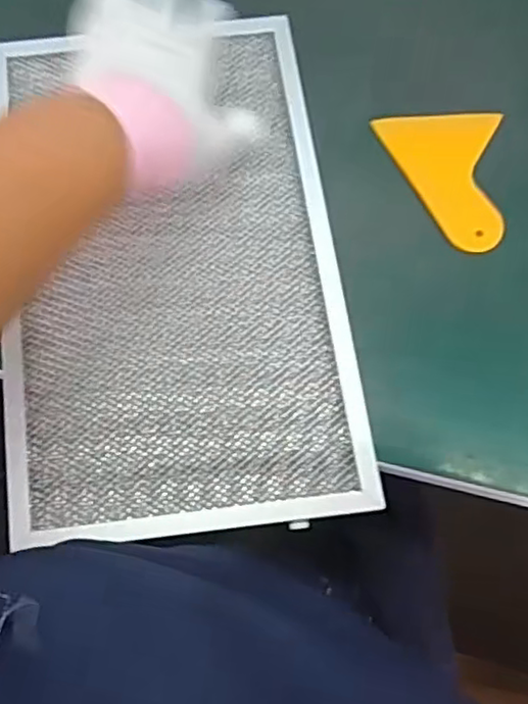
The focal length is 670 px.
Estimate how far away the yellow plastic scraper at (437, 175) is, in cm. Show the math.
Opposite edges: (470, 112), (470, 254)
Actual span: about 9.4 cm
Apparent span = 254 - 112 = 142 px
Depth = focal length * actual span / apparent span = 670 * 9.4 / 142 = 44.4 cm
